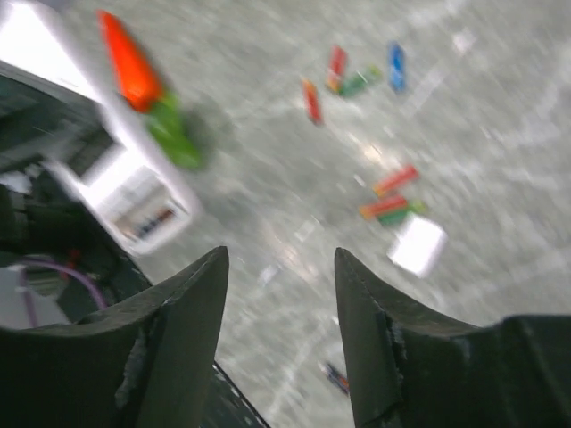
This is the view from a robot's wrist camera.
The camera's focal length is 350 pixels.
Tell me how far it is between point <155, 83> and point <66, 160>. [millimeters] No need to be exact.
Roughly 270 mm
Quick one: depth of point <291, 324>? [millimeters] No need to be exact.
Roughly 366 mm
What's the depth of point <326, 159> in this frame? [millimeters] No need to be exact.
Roughly 367 mm
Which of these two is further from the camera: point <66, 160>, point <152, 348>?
Point <66, 160>
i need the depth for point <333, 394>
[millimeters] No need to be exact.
Roughly 347 mm
